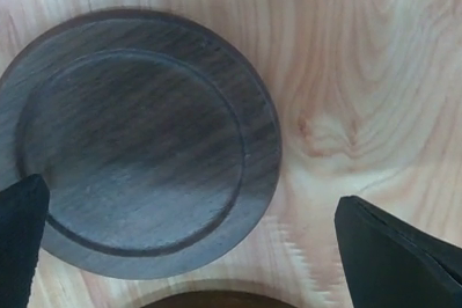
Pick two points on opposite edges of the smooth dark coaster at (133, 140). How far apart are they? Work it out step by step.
Real size ~ 8.9 cm
Opposite edges: (46, 31), (224, 253)
Size in the image = sqrt((224 - 46)**2 + (253 - 31)**2) = 285 px
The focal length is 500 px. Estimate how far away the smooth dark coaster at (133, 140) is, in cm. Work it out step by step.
Depth = focal length * real size / size in the image = 500 * 8.9 / 285 = 15.6 cm
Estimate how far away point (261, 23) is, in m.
0.141
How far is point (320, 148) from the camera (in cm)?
15.8
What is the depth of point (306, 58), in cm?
14.6
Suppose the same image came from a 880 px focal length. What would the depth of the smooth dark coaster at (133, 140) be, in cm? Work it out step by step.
Depth = focal length * real size / size in the image = 880 * 8.9 / 285 = 27.5 cm
